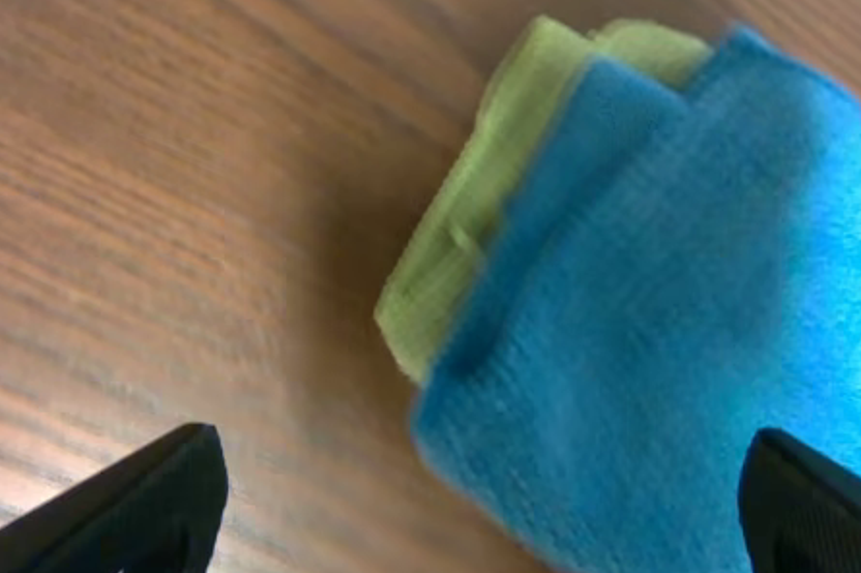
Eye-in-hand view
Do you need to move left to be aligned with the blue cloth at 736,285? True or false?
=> False.
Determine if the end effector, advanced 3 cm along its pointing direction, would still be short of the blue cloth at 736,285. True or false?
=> True.
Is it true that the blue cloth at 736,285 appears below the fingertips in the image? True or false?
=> False.
